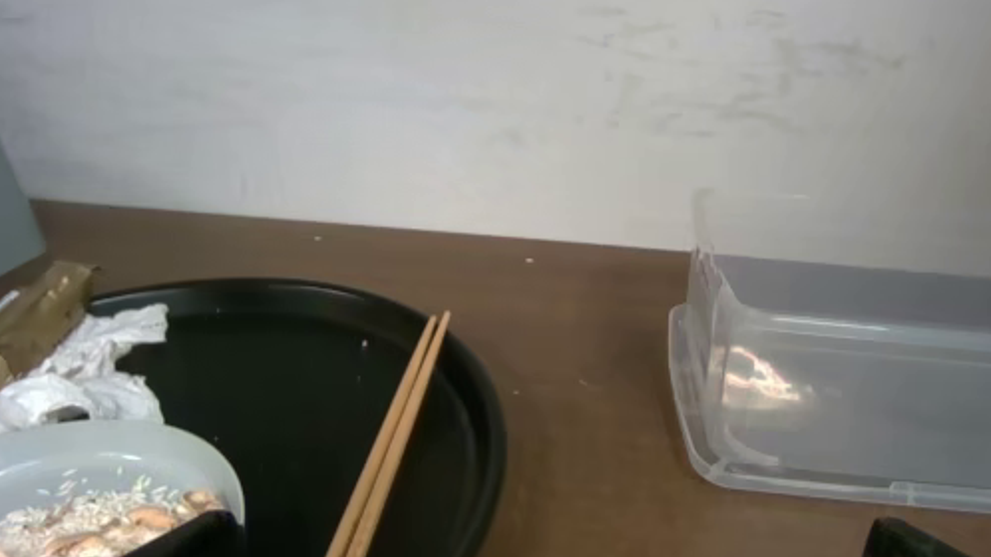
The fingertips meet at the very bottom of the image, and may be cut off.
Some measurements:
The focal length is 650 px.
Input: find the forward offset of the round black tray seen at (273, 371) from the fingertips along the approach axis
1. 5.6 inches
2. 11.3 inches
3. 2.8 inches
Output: 2
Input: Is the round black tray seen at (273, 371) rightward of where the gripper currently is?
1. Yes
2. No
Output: 2
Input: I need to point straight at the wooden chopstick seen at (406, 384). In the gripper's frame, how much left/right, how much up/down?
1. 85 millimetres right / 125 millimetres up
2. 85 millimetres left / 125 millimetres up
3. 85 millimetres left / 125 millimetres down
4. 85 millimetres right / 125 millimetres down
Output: 3
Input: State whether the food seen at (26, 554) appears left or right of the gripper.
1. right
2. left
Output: 2
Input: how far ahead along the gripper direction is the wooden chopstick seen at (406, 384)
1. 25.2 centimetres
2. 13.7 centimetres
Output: 1
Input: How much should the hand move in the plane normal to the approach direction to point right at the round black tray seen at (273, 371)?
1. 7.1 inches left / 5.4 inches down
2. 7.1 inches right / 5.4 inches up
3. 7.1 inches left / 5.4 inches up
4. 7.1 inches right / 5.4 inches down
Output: 1
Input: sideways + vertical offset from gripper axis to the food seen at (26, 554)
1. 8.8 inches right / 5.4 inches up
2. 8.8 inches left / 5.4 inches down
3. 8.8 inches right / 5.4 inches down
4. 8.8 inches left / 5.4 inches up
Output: 2
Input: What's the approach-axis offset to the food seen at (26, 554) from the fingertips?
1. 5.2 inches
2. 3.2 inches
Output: 1
